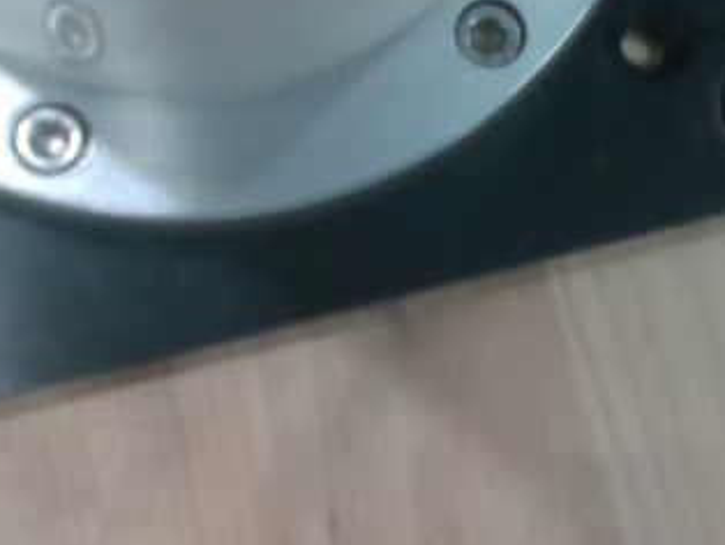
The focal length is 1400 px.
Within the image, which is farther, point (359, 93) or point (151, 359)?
point (151, 359)

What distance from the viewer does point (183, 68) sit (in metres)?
0.124

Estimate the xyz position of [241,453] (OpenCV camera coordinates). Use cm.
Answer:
(-1.5, 2.3, 18.0)

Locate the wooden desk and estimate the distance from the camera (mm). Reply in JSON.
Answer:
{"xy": [444, 502], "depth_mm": 180}

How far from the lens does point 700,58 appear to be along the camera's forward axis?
183 mm

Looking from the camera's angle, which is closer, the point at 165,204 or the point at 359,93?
the point at 359,93

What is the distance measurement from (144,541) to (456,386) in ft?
0.144

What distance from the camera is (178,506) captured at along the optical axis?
0.589 ft

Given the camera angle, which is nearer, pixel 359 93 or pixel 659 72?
pixel 359 93

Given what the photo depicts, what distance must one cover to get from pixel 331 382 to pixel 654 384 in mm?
42

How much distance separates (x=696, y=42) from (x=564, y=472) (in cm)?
5.9

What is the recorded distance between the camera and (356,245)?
16.3 cm

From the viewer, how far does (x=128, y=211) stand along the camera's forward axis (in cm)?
16.5

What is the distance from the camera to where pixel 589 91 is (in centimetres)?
16.7

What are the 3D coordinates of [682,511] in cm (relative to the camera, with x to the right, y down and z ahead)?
(4.1, 3.1, 18.0)

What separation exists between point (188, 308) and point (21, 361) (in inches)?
1.09

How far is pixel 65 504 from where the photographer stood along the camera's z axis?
17.9 centimetres

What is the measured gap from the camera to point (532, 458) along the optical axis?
180mm
